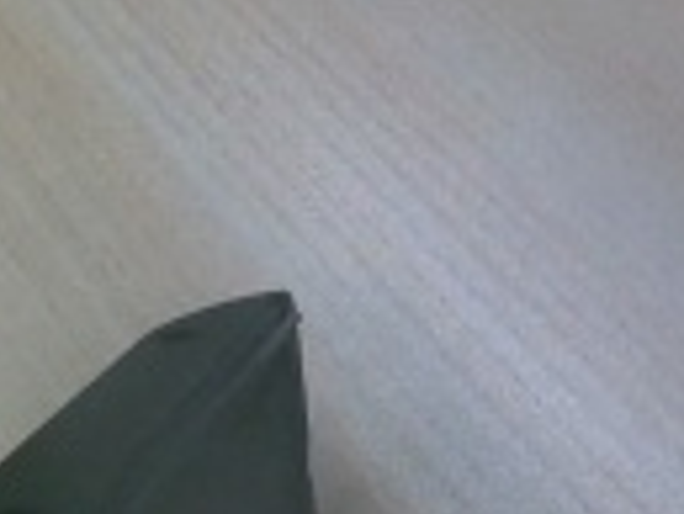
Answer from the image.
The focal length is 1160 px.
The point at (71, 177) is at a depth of 0.136 meters.
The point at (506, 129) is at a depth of 0.125 meters.
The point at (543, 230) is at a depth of 0.118 meters.
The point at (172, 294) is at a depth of 0.125 meters.
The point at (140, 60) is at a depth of 0.142 meters.
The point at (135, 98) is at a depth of 0.140 meters.
